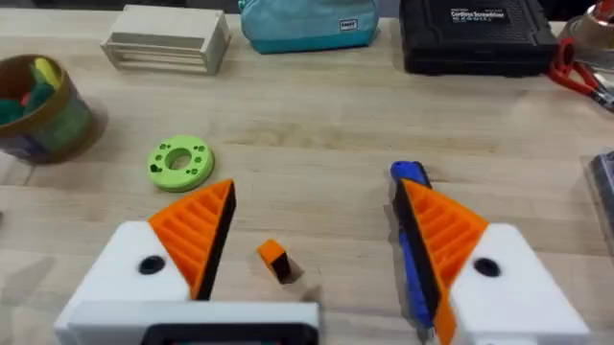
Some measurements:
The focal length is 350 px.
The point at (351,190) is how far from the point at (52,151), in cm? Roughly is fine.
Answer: The segment joining the point at (52,151) and the point at (351,190) has a length of 43 centimeters.
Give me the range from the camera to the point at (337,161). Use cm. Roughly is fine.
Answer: The distance between the lens and the point at (337,161) is 51 centimeters.
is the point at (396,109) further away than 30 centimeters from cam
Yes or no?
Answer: yes
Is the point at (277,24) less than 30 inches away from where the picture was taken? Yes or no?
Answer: yes
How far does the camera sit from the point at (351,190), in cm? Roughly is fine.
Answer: In camera coordinates, the point at (351,190) has a depth of 48 centimeters.
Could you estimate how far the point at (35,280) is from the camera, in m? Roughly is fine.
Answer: The camera is separated from the point at (35,280) by 0.43 meters.
